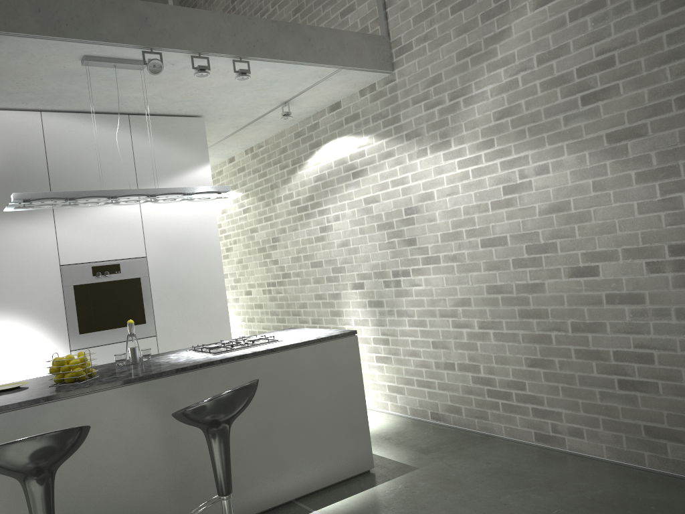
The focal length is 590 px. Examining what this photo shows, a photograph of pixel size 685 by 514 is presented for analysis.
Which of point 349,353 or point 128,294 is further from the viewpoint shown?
point 128,294

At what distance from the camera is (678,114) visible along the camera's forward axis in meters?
3.20

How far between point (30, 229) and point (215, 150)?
2929mm

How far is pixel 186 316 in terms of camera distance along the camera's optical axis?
17.6 ft

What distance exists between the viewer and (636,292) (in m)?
3.49

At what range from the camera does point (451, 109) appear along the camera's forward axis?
4526 mm

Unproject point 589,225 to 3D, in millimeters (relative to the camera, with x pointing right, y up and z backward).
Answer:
(1537, 198, -3688)

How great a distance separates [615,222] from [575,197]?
0.30 metres

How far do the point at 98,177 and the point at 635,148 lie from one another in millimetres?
4094

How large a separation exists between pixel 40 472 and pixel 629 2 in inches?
150

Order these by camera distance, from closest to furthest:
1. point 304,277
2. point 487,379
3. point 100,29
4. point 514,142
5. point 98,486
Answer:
point 98,486
point 100,29
point 514,142
point 487,379
point 304,277

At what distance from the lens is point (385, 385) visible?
555cm

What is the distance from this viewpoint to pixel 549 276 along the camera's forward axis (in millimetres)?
3963

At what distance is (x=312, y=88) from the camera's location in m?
5.21

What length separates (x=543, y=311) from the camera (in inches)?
159

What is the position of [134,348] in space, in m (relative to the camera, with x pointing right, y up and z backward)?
(-1.33, -0.58, -3.79)

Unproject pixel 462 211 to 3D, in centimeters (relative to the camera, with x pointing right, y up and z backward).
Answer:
(92, 35, -454)

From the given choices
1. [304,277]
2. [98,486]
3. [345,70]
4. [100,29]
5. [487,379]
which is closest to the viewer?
[98,486]

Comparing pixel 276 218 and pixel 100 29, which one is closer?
pixel 100 29

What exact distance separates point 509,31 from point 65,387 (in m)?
3.55

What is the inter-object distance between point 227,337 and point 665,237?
3.77m

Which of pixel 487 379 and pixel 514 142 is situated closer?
pixel 514 142

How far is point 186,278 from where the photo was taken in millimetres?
5408
